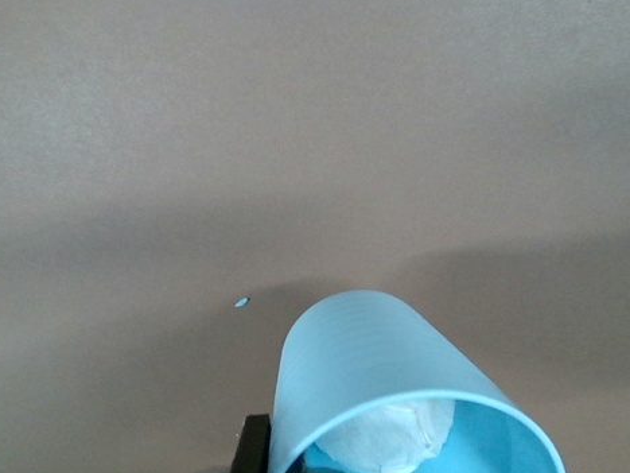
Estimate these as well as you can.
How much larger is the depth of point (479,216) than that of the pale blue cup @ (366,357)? 10.4 centimetres
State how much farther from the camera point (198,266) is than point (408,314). 7.4 centimetres
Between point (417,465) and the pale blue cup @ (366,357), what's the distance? 6.2 centimetres
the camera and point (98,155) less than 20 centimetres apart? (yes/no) no
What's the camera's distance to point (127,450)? 29.1 centimetres
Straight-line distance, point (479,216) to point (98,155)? 18.4 centimetres
